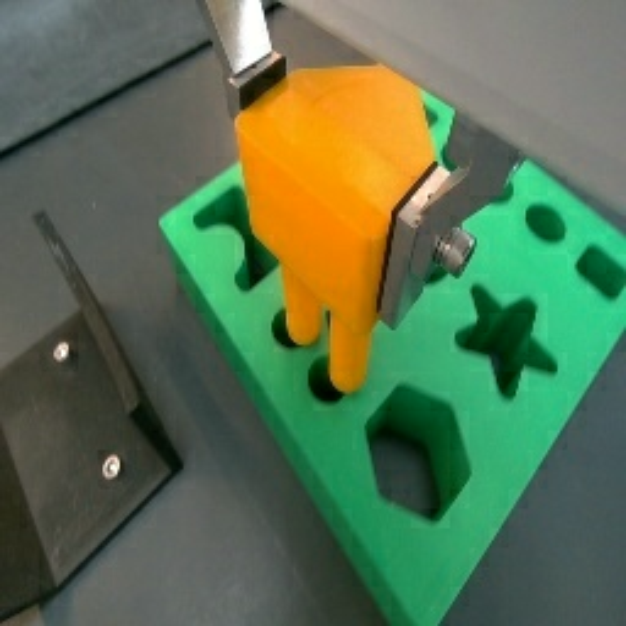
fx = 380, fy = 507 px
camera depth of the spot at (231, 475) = 228 millimeters
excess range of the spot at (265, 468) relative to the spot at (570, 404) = 34 millimeters
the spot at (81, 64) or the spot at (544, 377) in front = the spot at (544, 377)
